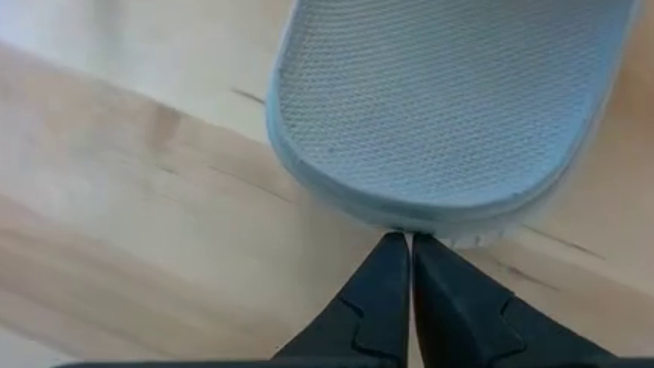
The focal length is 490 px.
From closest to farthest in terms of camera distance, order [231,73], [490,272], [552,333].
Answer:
1. [552,333]
2. [490,272]
3. [231,73]

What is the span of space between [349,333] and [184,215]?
9.3 cm

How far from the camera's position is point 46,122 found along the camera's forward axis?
0.517 ft

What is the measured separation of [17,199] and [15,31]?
0.182 ft

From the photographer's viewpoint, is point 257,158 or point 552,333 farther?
point 257,158

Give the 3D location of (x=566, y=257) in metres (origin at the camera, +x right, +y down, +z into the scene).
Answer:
(0.063, 0.019, 0.125)

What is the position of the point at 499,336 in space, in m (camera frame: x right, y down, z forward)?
(0.022, 0.020, 0.062)

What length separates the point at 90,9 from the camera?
16.3 centimetres

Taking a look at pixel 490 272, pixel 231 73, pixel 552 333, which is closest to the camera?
pixel 552 333

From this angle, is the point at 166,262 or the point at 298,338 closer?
the point at 298,338

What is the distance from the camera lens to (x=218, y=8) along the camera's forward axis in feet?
0.510

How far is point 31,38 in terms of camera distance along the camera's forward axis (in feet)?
0.539

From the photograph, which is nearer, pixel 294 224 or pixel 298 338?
pixel 298 338

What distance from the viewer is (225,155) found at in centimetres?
14.6

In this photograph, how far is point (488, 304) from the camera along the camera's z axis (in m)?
0.071

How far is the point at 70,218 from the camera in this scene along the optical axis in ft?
0.494

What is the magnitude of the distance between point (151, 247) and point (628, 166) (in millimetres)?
134

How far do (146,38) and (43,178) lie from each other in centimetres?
5.2

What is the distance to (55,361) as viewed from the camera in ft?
0.471

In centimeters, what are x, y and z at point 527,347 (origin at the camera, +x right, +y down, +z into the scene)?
(2.5, 2.0, 5.9)

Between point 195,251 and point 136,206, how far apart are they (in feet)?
0.075

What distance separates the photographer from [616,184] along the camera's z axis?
4.98 inches

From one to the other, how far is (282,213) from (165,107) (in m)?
0.049
